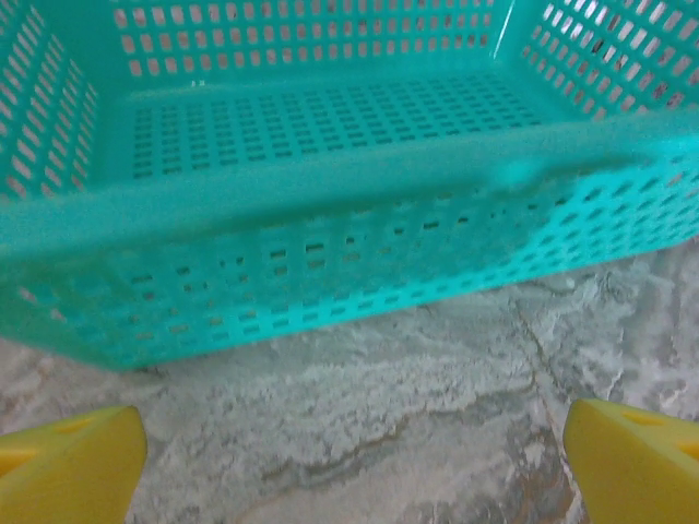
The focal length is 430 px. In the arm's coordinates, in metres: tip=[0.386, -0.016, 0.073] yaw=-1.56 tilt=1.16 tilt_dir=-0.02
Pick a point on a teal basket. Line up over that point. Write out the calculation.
Teal basket: at (328, 262)
Going straight down, the gripper lands at: (344, 492)
Gap right in the picture: about -0.008 m
Gap up in the picture: about 0.041 m
Picture right, in the arm's axes = (cos(yaw), sin(yaw)) = (cos(-1.56), sin(-1.56)) = (0.011, -1.000)
Picture up, in the arm's axes = (-sin(yaw), cos(yaw)) = (1.000, 0.011)
Move = gap right * picture right + gap up * picture up = -0.008 * (0.011, -1.000) + 0.041 * (1.000, 0.011) = (0.041, 0.008) m
New position = tip + move = (0.386, -0.016) + (0.041, 0.008) = (0.427, -0.008) m
Length of the move = sqrt(0.041^2 + 0.008^2) = 0.042 m
Lined up to begin with (within 0.02 m)? 0.042 >= 0.02, so no
